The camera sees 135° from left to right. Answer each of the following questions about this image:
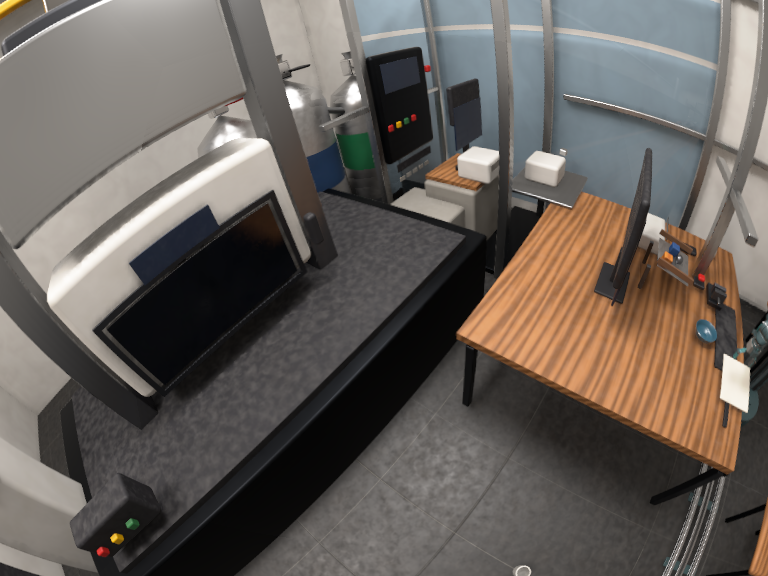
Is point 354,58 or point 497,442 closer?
point 497,442

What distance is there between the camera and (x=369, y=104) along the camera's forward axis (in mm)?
2377

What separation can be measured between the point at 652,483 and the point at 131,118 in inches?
122.78

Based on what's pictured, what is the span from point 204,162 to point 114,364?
3.185ft

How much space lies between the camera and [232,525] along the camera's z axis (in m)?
1.138

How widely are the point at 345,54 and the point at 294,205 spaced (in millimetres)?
2033

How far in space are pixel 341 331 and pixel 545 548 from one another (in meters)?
1.668

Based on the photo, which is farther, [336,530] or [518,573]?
[336,530]

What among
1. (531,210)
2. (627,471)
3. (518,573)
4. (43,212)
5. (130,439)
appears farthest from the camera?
(531,210)

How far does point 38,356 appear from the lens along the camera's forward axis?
2.269 metres

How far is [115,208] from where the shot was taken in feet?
8.844

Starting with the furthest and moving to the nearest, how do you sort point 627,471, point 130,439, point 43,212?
1. point 627,471
2. point 130,439
3. point 43,212

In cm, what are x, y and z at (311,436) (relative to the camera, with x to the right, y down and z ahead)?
(-33.0, 67.7, 135.9)

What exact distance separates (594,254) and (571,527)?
1.614 meters

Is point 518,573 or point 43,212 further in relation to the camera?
point 518,573

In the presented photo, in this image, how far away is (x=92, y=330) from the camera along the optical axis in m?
0.909

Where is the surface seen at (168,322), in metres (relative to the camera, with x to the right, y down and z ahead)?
(-0.923, 0.148, 1.184)

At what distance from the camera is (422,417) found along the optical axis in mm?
1974

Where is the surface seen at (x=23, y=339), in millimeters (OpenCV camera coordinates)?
(-4189, 598, 2072)

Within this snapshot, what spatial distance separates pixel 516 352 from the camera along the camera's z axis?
135.7 cm

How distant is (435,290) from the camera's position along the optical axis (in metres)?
1.757

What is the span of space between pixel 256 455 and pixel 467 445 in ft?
4.012

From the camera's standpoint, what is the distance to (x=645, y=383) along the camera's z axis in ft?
3.543
